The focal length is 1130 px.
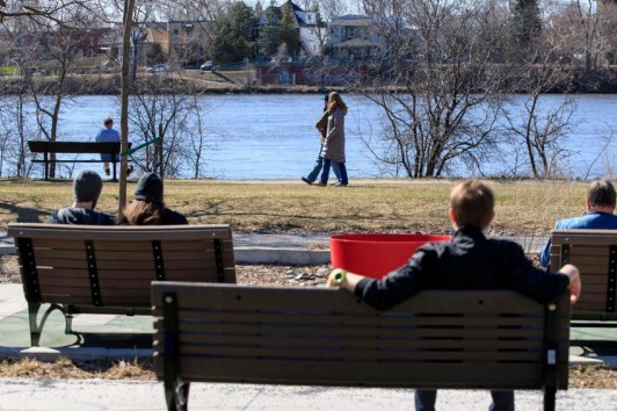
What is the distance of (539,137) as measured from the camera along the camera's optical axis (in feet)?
103

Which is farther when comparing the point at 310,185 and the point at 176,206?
the point at 310,185

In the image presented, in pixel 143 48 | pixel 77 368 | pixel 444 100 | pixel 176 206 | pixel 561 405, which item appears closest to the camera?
pixel 561 405

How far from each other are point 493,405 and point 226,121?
180 ft

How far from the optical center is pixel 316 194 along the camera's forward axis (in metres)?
16.7

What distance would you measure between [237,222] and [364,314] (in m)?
8.73

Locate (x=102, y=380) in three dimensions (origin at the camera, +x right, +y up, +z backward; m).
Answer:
(-1.19, -1.01, -6.49)

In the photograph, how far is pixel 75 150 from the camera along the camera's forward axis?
81.0 ft

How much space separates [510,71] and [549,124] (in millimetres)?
2139

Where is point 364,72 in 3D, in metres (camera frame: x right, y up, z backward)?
(1.68, 3.96, -33.70)

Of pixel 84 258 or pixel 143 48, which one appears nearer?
pixel 84 258

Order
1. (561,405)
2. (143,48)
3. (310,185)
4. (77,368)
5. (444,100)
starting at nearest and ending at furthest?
(561,405)
(77,368)
(310,185)
(444,100)
(143,48)

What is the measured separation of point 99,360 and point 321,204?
7.88m

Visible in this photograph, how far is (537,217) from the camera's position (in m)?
13.0

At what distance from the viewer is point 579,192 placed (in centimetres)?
1611

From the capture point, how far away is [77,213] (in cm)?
756

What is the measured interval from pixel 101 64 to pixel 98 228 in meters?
42.1

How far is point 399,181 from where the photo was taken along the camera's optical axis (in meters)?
22.7

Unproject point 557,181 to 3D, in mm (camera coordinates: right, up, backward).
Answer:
(3003, 287, -13689)

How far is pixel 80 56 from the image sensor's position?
46.9 meters

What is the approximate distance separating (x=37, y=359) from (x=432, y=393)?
3.01 metres

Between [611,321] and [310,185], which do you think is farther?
[310,185]

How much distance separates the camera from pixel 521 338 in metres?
4.70
